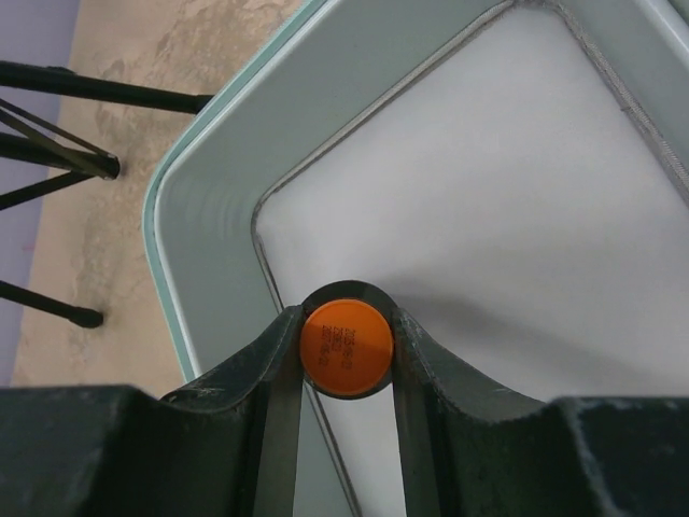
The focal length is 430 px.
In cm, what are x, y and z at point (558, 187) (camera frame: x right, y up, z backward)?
(9.0, 3.4, -18.5)

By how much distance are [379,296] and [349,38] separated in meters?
0.114

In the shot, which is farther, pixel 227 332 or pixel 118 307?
pixel 118 307

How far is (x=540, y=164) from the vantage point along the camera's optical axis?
0.189m

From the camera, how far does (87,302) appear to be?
41.9cm

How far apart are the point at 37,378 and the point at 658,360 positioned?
1.902ft

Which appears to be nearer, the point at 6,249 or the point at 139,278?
the point at 139,278

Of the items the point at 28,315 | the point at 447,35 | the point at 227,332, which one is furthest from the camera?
the point at 28,315

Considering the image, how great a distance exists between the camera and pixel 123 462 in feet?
0.123

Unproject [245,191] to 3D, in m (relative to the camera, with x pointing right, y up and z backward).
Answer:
(-0.065, 0.045, -0.258)

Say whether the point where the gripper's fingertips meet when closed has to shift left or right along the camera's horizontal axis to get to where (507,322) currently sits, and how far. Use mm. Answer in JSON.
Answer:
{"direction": "right", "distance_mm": 73}

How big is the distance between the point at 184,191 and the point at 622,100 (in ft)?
0.688

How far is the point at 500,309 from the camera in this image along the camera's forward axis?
0.197 metres

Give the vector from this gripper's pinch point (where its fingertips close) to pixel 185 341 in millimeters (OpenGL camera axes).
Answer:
(-80, -19, -56)

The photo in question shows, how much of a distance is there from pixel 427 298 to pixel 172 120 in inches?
10.51

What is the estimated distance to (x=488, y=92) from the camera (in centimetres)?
20.2

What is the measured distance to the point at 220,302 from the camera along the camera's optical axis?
0.757 feet

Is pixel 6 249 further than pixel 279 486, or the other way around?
pixel 6 249

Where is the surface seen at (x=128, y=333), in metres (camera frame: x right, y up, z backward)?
(-0.202, -0.061, -0.378)

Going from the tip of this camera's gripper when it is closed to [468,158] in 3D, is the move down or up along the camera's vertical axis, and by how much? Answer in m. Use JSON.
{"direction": "up", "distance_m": 0.070}

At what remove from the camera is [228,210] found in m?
0.257

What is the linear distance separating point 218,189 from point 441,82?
13.4 cm

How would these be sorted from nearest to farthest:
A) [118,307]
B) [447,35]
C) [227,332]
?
[447,35], [227,332], [118,307]

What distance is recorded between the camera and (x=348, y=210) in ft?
0.798

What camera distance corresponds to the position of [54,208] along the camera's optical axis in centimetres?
46.1

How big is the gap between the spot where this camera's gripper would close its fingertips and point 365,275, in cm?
8.8
